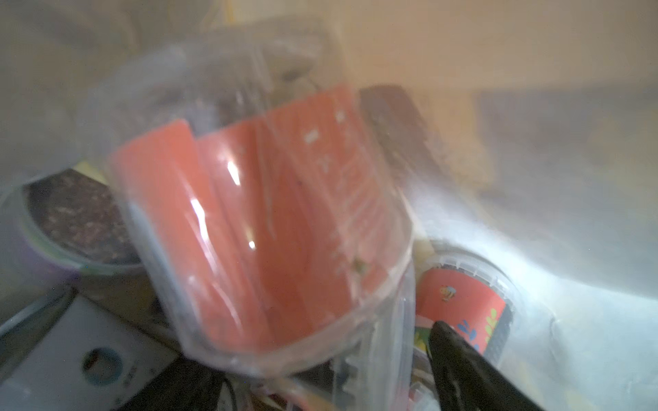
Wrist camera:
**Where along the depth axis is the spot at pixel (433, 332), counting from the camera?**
about 9.1 centimetres

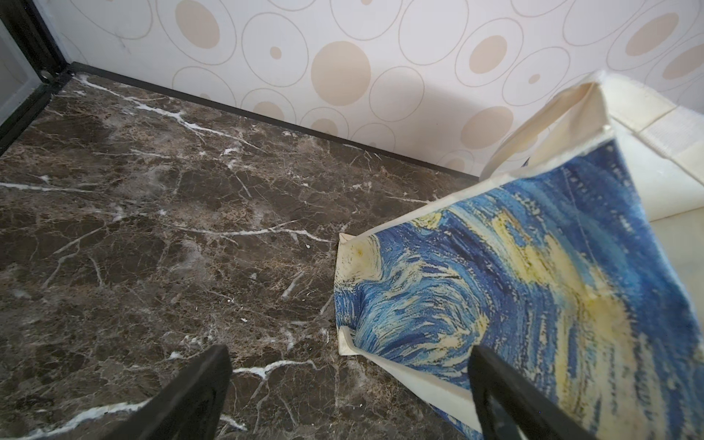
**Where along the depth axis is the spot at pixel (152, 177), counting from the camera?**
about 33.0 centimetres

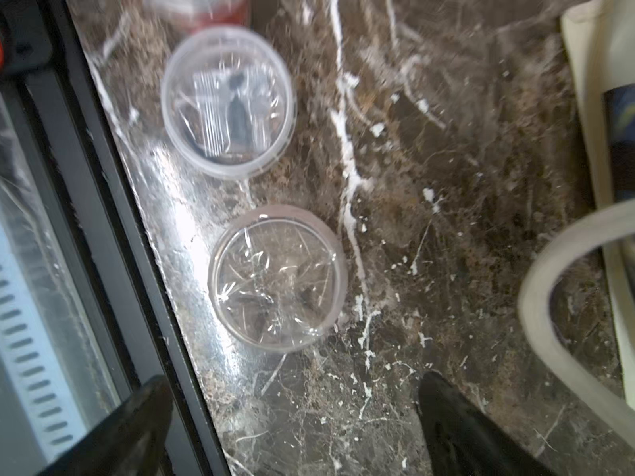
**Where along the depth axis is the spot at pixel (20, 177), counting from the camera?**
about 16.8 centimetres

